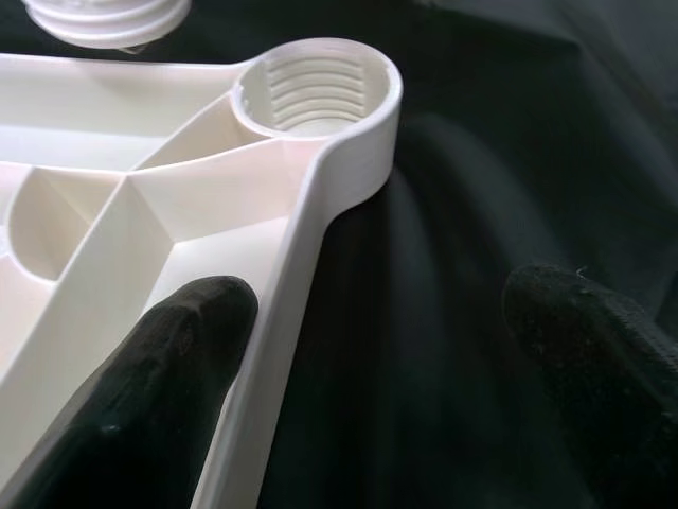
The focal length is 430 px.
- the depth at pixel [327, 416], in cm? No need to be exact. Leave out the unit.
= 13
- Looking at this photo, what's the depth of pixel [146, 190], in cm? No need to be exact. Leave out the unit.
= 15
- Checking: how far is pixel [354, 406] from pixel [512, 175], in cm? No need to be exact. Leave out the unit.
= 11
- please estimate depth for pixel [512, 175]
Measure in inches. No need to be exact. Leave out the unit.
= 7
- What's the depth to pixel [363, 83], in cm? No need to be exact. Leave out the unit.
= 18
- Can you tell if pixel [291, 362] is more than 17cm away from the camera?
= No
